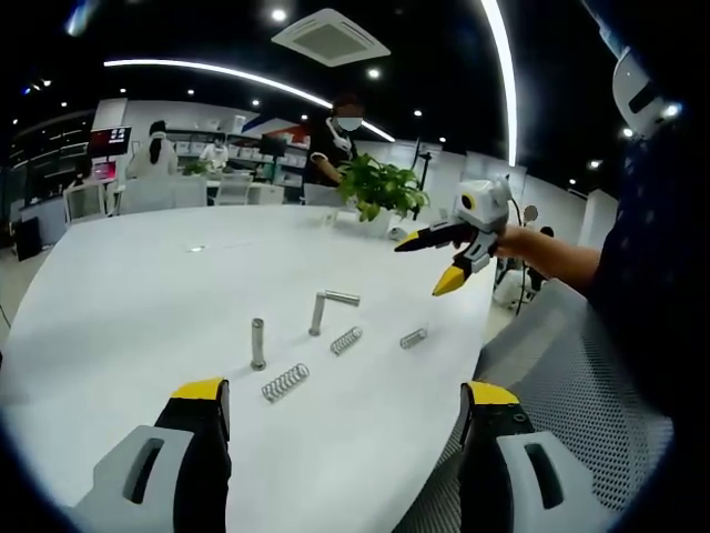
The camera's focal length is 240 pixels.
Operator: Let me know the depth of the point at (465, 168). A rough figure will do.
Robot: 4.32 m
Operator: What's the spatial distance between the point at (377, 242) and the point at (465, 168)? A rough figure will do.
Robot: 4.75 m
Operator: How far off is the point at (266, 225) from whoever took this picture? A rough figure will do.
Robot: 0.79 m
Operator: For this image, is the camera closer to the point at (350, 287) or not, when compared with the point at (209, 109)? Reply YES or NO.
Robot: YES
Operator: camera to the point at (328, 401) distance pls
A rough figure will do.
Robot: 0.20 m
